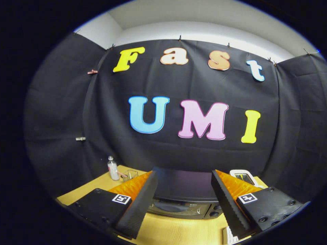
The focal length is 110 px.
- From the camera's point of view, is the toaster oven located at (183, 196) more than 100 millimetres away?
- yep
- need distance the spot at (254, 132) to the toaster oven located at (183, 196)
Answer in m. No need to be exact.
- Straight line: 0.80 metres.
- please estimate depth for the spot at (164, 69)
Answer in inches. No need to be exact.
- Somewhere near 32 inches.
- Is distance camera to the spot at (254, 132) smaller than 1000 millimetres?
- yep
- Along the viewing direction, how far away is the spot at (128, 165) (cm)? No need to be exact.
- Approximately 85 centimetres.
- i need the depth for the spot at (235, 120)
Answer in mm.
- 710 millimetres or so.
